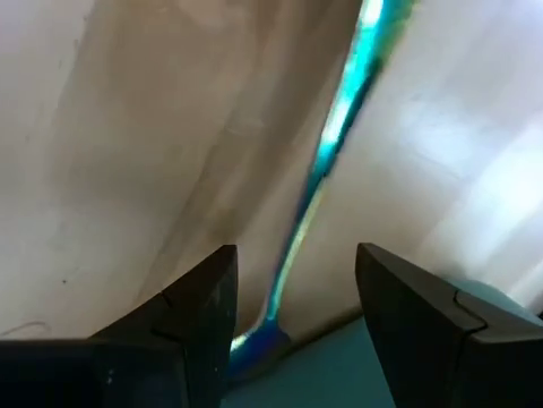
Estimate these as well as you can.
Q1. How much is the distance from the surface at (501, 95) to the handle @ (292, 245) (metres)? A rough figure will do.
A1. Roughly 0.09 metres in a straight line.

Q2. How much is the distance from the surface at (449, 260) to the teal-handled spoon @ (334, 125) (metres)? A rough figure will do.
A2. Roughly 0.10 metres in a straight line.

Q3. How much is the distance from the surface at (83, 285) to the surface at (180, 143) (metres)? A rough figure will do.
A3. Roughly 0.05 metres in a straight line.

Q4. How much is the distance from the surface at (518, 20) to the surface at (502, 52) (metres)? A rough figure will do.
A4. Roughly 0.01 metres in a straight line.

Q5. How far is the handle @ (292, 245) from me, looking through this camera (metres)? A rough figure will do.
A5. It's 0.13 metres away.

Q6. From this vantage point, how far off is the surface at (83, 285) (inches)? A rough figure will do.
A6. Looks like 4 inches.

